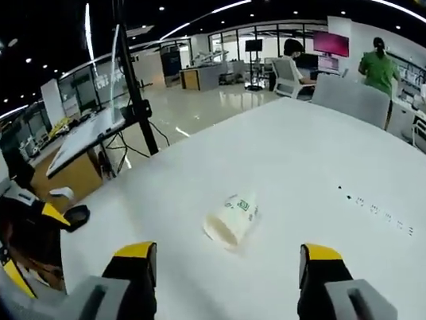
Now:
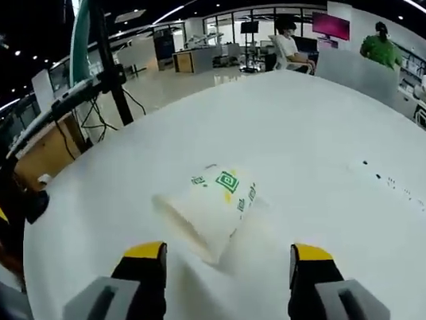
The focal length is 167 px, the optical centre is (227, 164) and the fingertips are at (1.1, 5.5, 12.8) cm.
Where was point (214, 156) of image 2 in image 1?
[231, 184]
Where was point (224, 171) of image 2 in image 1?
[241, 199]
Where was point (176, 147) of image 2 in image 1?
[203, 177]
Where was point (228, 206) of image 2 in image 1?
[243, 218]
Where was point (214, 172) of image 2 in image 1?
[236, 200]
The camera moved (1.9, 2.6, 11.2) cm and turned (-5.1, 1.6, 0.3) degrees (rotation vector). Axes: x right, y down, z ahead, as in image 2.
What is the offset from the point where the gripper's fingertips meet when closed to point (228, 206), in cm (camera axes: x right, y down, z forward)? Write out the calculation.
In image 1: (243, 218)
Lens distortion: too large to triangulate
Depth by eye ≈ 11.7 cm
Right of the camera = (x - centre x) * depth / focal length = (228 - 227) * 11.7 / 167 = 0.1 cm
Down from the camera = (y - centre y) * depth / focal length = (206 - 164) * 11.7 / 167 = 2.9 cm
From the fingertips = (right, down, depth) - fingertips = (0.1, 2.9, 11.7) - (1.1, 5.5, 12.8) = (-1.0, -2.6, -1.1) cm
Would closing now pinch that exact spot? no
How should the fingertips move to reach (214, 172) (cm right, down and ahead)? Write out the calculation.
In image 1: (236, 200)
Lens distortion: too large to triangulate
Depth by eye ≈ 13.4 cm
Right of the camera = (x - centre x) * depth / focal length = (214 - 227) * 13.4 / 167 = -1.0 cm
Down from the camera = (y - centre y) * depth / focal length = (172 - 164) * 13.4 / 167 = 0.6 cm
From the fingertips = (right, down, depth) - fingertips = (-1.0, 0.6, 13.4) - (1.1, 5.5, 12.8) = (-2.1, -4.9, 0.6) cm
Would closing now pinch that exact spot? no
